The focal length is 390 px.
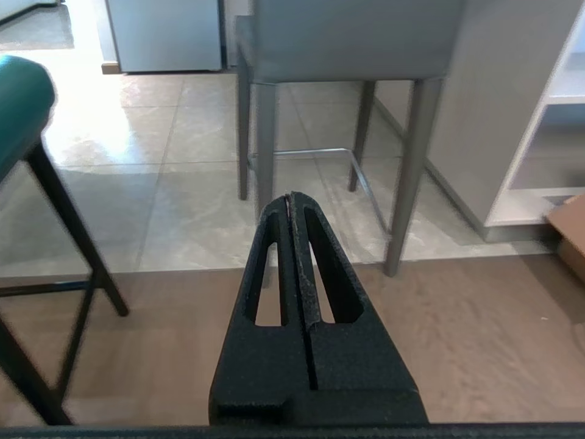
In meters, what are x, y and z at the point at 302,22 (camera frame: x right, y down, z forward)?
(0.016, -0.349, 0.696)

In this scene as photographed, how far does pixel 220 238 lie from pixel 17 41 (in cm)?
300.9

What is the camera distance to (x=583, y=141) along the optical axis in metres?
1.465

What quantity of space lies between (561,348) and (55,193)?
1161 millimetres

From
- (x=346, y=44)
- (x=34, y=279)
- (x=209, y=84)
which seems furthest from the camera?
(x=209, y=84)

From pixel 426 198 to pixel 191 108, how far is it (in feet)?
4.135

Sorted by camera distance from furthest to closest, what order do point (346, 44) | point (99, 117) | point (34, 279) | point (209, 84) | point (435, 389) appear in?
point (209, 84), point (99, 117), point (34, 279), point (435, 389), point (346, 44)

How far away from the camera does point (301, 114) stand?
2.012m

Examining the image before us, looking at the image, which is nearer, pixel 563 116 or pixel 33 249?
pixel 33 249

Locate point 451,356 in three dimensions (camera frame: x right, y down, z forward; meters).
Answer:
(0.365, 0.319, 0.941)

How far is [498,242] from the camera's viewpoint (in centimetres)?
127.8

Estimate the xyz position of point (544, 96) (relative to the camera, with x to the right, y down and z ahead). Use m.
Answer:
(0.566, -0.279, 0.935)

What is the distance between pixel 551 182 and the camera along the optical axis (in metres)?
1.340

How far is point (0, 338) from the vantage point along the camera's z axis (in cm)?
47.1

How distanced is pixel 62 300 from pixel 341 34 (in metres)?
0.927

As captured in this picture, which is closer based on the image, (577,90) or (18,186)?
(577,90)

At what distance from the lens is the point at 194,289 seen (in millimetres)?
1047

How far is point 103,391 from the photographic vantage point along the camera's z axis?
2.643ft

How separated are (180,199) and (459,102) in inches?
38.10

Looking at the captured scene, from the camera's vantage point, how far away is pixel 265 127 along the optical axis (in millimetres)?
808

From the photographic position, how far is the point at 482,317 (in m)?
1.039

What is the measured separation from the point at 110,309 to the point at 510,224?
3.705 feet

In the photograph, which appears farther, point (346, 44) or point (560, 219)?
point (560, 219)
